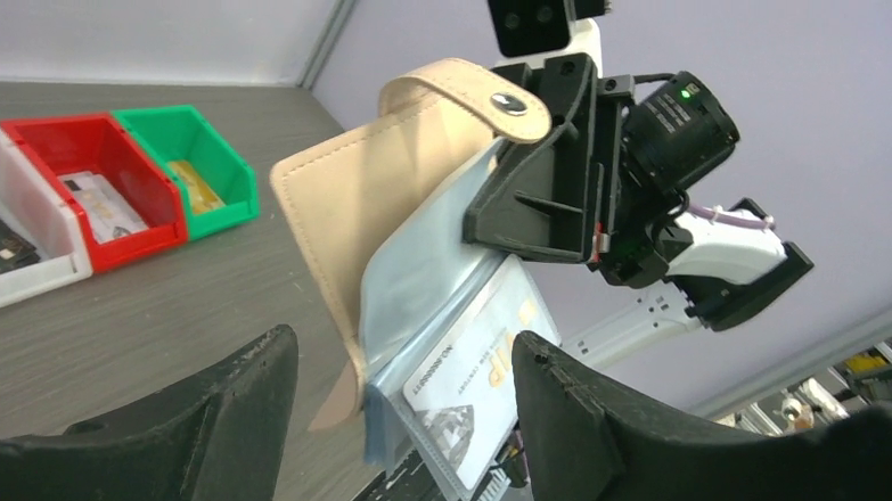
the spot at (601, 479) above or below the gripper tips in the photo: below
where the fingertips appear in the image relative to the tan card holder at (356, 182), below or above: below
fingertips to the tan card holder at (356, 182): 48 mm
